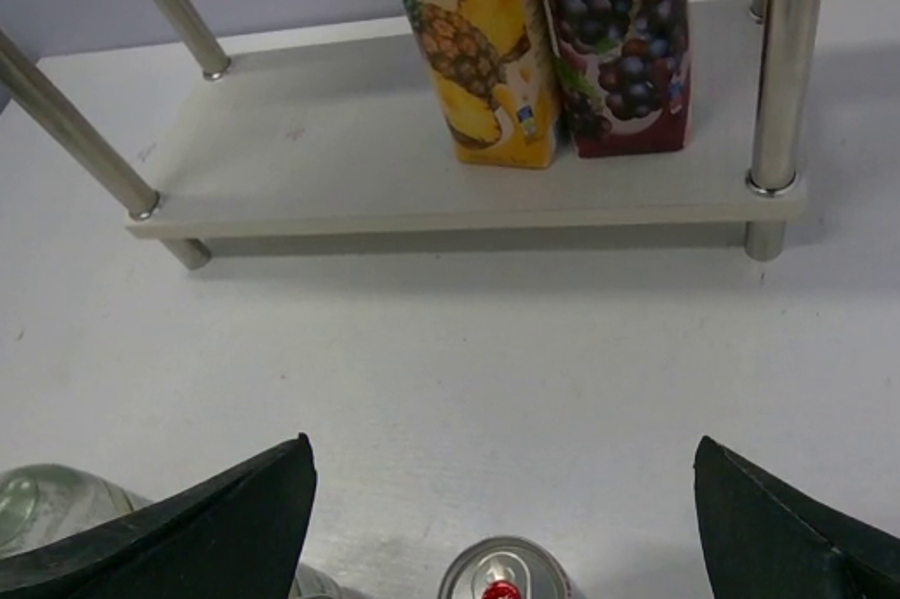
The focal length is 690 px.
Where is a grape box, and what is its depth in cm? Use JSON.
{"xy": [617, 14], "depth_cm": 35.2}
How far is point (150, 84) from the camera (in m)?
0.74
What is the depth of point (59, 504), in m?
0.34
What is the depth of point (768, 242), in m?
0.44
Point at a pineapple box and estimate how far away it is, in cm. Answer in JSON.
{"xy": [473, 13], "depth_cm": 35.8}
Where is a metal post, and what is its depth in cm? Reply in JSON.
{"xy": [207, 49], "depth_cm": 57.8}
